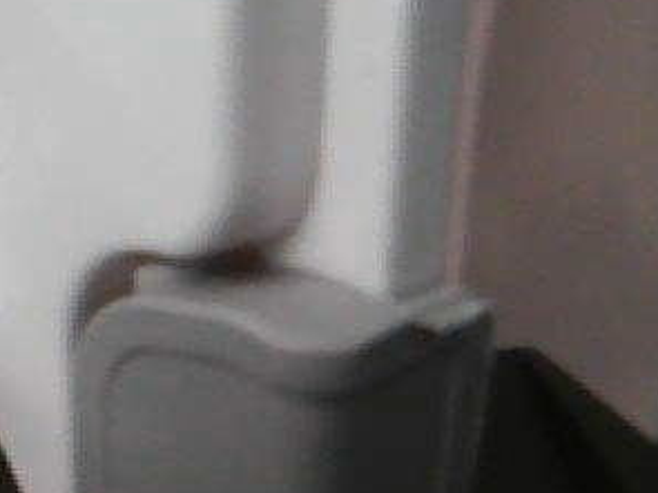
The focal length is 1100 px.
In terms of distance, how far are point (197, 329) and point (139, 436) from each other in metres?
0.01

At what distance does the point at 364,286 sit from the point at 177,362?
0.01 metres

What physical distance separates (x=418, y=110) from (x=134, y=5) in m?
0.02

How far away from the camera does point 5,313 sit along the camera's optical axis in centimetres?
10.6

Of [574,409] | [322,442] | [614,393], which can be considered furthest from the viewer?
[614,393]

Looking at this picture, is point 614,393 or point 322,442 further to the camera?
point 614,393

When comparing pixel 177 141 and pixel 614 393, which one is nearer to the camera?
pixel 177 141

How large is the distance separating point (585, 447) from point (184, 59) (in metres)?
0.04

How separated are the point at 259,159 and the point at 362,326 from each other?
0.047 feet

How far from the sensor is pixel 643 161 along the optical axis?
4.24 inches

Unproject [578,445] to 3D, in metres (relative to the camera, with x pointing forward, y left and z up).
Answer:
(0.094, -0.019, -0.015)

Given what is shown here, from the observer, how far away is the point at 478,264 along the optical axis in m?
0.09

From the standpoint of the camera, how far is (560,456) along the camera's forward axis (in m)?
0.10

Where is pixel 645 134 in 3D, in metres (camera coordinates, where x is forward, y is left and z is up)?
(0.106, -0.028, 0.010)

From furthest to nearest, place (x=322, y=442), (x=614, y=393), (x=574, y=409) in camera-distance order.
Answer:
(x=614, y=393)
(x=574, y=409)
(x=322, y=442)

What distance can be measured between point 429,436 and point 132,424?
0.073 feet

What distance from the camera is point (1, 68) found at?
9.5 cm

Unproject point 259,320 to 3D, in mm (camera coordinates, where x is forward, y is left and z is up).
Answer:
(76, 5, -5)

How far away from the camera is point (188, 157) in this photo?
0.08 meters

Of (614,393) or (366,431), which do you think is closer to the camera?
(366,431)

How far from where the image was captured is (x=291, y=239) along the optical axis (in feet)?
0.28

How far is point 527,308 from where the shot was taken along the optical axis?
0.342 ft

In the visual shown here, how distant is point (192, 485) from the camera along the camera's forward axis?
0.08 meters
